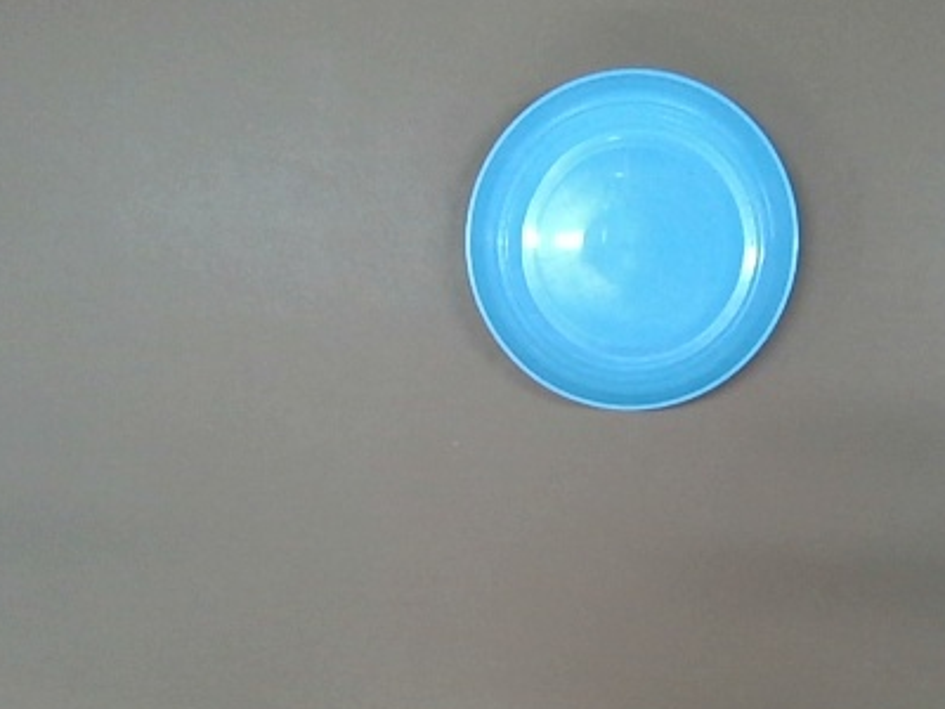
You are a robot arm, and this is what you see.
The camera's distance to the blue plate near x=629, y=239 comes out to 56.7 cm.
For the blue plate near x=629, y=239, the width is 20.1 cm.
